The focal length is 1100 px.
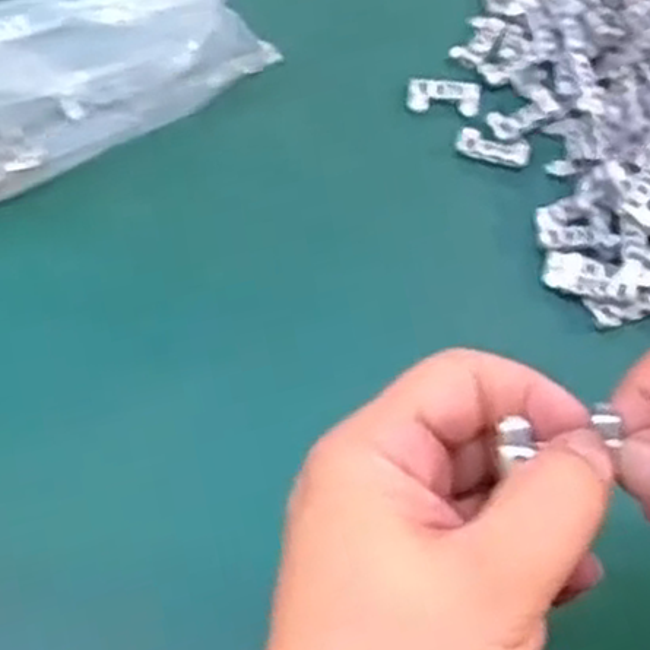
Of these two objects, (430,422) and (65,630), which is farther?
(65,630)

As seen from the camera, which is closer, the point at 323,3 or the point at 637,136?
the point at 637,136

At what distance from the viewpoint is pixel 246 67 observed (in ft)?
1.64

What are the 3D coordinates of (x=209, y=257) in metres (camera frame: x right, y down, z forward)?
(-0.050, -0.030, 0.489)

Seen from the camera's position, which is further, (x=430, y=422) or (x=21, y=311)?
(x=21, y=311)

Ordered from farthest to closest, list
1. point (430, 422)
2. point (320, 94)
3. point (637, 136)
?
1. point (320, 94)
2. point (637, 136)
3. point (430, 422)

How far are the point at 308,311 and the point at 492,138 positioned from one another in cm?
11.0

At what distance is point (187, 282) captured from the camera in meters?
0.49

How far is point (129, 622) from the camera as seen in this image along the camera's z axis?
48.3cm

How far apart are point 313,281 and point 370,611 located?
260 millimetres

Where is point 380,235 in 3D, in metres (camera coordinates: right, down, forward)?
(0.024, -0.038, 0.472)

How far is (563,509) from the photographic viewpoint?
0.24 metres

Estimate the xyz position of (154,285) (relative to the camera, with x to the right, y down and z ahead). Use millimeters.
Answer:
(-73, -18, 490)

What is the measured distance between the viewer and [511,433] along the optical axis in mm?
271

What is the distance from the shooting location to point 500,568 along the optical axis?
23.8cm

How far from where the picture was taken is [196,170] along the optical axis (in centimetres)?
48.2

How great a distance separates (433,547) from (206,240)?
0.27 meters

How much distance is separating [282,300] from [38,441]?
0.381ft

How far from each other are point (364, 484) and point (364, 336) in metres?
0.23

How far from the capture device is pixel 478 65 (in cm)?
48.6

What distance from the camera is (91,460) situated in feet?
1.60

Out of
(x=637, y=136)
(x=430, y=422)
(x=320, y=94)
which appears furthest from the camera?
(x=320, y=94)

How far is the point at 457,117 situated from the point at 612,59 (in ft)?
0.24
